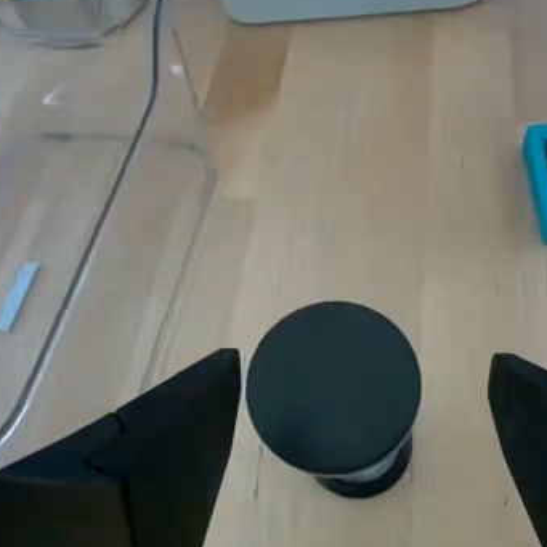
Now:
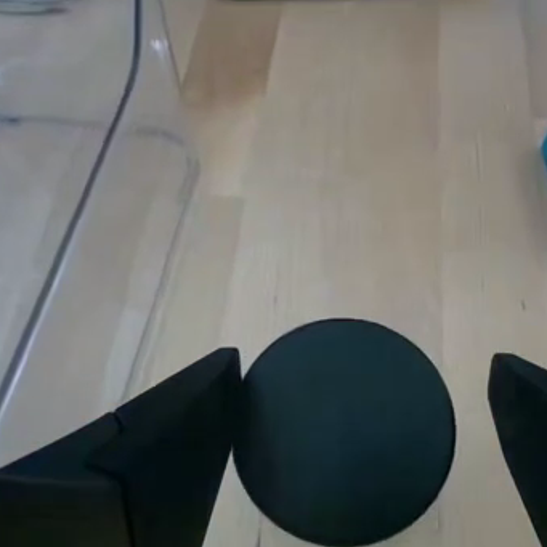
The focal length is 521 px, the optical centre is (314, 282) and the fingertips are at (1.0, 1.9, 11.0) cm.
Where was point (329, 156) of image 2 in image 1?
[330, 161]
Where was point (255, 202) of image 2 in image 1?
[264, 203]
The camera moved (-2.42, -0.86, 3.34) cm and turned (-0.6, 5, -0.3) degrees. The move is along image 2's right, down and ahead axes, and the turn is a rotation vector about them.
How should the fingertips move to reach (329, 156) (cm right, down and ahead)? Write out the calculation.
Same point in image 1: (330, 161)
Lens distortion: small
Without the rotation = (330, 161) rotated by (0.6, -5, 0.3) degrees = (285, 155)
Parallax in x = 285 − 329 = -44 px
Pixels from centre = 285 − 314 = -29 px
Depth = (focal length × move right − pixels from centre × move ahead) / parallax = (521 × (-2.42) − (-29) × 3.34) / (-44) = (-1260.82 − (-96.86)) / (-44) = -1163.96 / (-44) = 26.5 cm
Right of the camera = (x − centre x) × depth / focal length = (329 − 314) × 26.5 / 521 = 0.8 cm
Down from the camera = (y − centre y) × depth / focal length = (156 − 282) × 26.5 / 521 = -6.4 cm
Offset = (right, down, depth) − fingertips = (0.8, -6.4, 26.5) − (1.0, 1.9, 11.0) = (-0.2, -8.3, 15.5) cm
Between the fingers? no
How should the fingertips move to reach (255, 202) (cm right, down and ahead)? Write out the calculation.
Same point in image 1: (264, 203)
Lens distortion: small
Without the rotation = (264, 203) rotated by (0.6, -5, 0.3) degrees = (218, 196)
Parallax in x = 218 − 255 = -37 px
Pixels from centre = 218 − 314 = -96 px
Depth = (focal length × move right − pixels from centre × move ahead) / parallax = (521 × (-2.42) − (-96) × 3.34) / (-37) = (-1260.82 − (-320.64)) / (-37) = -940.18 / (-37) = 25.4 cm
Right of the camera = (x − centre x) × depth / focal length = (255 − 314) × 25.4 / 521 = -2.9 cm
Down from the camera = (y − centre y) × depth / focal length = (202 − 282) × 25.4 / 521 = -3.9 cm
Offset = (right, down, depth) − fingertips = (-2.9, -3.9, 25.4) − (1.0, 1.9, 11.0) = (-3.9, -5.8, 14.4) cm
Between the fingers? no
